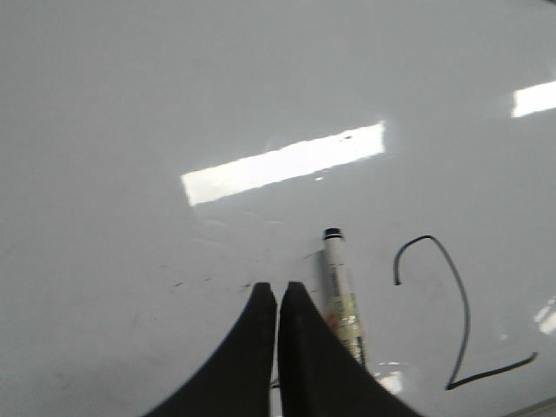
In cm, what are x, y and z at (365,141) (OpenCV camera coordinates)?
(7.9, -4.6, 39.0)

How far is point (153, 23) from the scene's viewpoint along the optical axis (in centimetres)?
41.2

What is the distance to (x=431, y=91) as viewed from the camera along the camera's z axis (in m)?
0.426

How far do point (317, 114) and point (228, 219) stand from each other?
0.134 m

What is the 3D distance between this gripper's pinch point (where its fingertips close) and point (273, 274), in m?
0.209

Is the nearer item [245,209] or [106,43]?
[245,209]

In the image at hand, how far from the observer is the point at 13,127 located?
34.7cm

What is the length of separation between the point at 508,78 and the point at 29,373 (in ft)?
1.609

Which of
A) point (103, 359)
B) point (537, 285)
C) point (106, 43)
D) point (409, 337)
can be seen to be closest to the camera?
point (103, 359)

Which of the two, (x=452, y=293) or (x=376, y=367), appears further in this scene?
(x=452, y=293)

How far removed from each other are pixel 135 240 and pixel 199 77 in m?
0.163

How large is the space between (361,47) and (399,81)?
53mm

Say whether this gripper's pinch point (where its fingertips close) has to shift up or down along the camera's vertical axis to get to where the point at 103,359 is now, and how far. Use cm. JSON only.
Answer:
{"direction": "down", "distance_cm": 7.7}

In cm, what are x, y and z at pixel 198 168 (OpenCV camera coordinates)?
(-6.6, -1.8, 35.5)

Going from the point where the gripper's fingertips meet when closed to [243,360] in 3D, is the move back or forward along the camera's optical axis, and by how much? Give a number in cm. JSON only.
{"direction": "back", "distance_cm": 4.0}

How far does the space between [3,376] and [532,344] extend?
0.367 metres

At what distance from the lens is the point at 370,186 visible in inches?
14.53

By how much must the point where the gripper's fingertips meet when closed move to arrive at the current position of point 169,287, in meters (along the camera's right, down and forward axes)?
(-0.078, 0.036, 0.192)

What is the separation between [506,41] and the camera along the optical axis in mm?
471

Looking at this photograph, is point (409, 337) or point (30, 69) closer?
point (409, 337)

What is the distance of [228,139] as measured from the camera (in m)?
0.372

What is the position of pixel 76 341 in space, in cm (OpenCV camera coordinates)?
(-13.3, 9.9, 28.5)

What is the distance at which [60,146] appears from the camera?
347 mm

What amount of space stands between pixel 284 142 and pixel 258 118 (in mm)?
33

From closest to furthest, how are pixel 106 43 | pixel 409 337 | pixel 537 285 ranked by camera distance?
pixel 409 337
pixel 537 285
pixel 106 43

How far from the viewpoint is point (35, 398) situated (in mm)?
267

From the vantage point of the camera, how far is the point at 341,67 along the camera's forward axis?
42.5 centimetres
